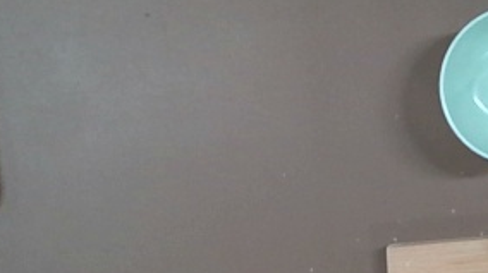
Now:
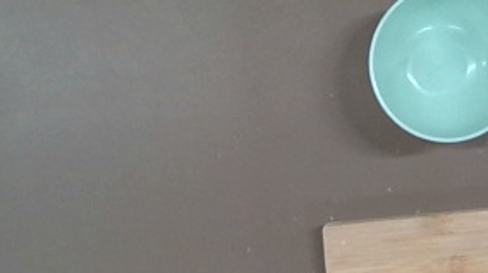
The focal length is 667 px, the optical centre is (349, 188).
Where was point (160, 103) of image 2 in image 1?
[227, 123]
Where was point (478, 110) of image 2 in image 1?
out of view
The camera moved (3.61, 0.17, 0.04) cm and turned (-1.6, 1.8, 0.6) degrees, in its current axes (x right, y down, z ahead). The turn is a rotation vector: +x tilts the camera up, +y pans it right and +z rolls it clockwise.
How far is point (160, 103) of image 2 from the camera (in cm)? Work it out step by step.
In image 1: (227, 123)
Lens distortion: small
With the camera's turn undone = (227, 123) rotated by (1.6, -1.8, -0.6) degrees = (204, 105)
Shift in x = 204 - 160 = 44 px
Pixels from centre = 204 - 349 = -145 px
Depth = (focal length * move right - pixels from centre * move ahead) / shift = (667 * 3.61 - (-145) * 0.04) / 44 = (2407.87 - (-5.8)) / 44 = 2413.67 / 44 = 54.9 cm
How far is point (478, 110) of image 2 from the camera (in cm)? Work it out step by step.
In image 1: out of view, so can't triangulate
Depth by eye ~ 52.5 cm
